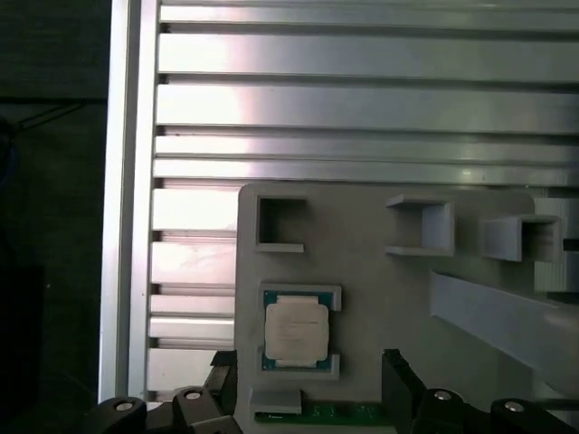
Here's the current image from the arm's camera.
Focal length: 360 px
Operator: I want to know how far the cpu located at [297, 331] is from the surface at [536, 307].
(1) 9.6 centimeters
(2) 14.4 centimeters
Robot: (2) 14.4 centimeters
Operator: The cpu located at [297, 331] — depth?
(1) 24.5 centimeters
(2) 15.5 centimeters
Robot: (1) 24.5 centimeters
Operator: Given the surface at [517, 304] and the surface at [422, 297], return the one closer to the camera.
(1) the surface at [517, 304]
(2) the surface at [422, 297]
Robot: (1) the surface at [517, 304]
